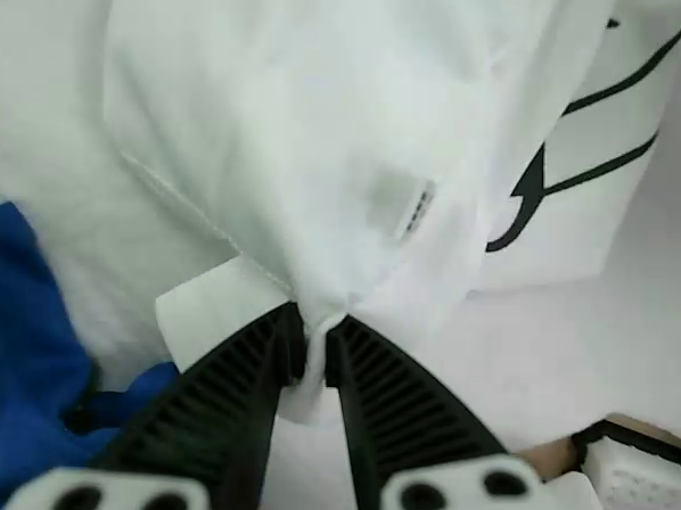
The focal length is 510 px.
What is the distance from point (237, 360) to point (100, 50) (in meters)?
0.12

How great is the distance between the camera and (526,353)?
0.22 m

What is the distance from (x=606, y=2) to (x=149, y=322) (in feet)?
0.65

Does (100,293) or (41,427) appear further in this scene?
(100,293)

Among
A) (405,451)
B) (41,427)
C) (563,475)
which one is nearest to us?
(405,451)

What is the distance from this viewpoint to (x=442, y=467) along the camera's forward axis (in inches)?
3.15

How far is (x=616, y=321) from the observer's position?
8.38 inches

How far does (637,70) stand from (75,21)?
18.1 centimetres

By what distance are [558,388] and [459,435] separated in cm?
15.7

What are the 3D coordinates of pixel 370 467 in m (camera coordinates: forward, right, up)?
(0.086, 0.005, -0.035)

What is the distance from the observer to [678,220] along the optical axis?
0.636ft

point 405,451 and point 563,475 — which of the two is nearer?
point 405,451

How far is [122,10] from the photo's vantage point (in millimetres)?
151

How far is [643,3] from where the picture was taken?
0.527ft

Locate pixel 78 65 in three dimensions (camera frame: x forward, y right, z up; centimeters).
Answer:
(16.5, -8.4, 6.1)

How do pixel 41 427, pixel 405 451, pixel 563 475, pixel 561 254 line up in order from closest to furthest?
pixel 405 451 → pixel 41 427 → pixel 561 254 → pixel 563 475

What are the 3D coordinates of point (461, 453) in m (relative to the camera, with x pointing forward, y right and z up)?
(0.087, 0.020, -0.033)

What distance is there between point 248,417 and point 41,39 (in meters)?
0.14

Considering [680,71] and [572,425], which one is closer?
[680,71]

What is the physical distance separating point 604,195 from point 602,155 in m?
0.01

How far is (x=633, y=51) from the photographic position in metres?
0.17

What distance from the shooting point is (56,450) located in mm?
158

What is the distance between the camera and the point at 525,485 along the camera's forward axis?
3.03 inches
